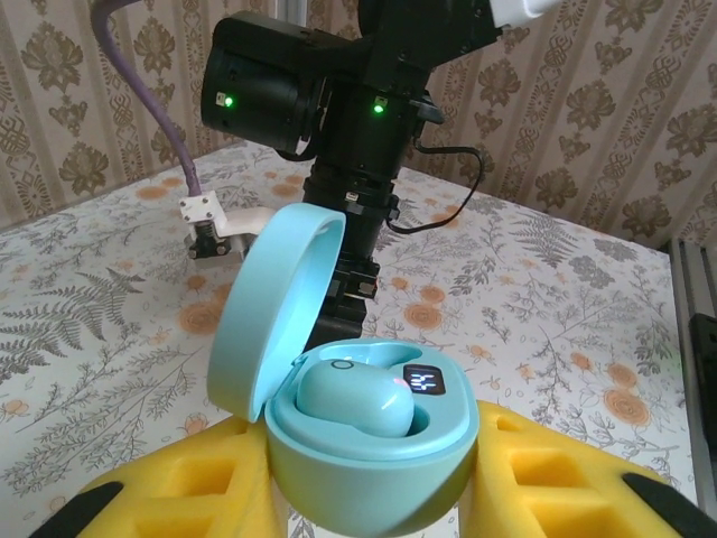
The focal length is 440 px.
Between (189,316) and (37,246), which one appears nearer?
(189,316)

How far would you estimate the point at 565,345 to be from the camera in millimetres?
449

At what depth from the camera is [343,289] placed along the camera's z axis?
27.7cm

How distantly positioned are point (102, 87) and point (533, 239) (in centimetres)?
61.7

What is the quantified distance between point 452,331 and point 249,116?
29.3cm

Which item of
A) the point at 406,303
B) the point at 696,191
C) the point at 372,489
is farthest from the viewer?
the point at 696,191

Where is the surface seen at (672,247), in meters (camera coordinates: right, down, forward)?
(0.470, -0.034, 0.653)

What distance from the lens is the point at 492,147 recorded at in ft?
2.444

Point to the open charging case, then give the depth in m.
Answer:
(370, 488), 0.064 m

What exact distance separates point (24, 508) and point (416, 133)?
1.108 ft

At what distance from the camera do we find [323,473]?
2.58 inches

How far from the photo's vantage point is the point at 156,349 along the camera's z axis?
38.0 cm

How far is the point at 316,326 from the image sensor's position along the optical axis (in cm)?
27.9

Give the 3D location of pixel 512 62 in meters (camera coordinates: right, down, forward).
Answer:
(0.232, -0.320, 0.668)

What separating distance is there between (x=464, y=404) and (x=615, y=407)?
38.7cm

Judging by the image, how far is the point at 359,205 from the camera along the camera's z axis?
27.4 cm

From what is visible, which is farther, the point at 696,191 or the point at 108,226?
the point at 696,191

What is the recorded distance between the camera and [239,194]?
24.41 inches
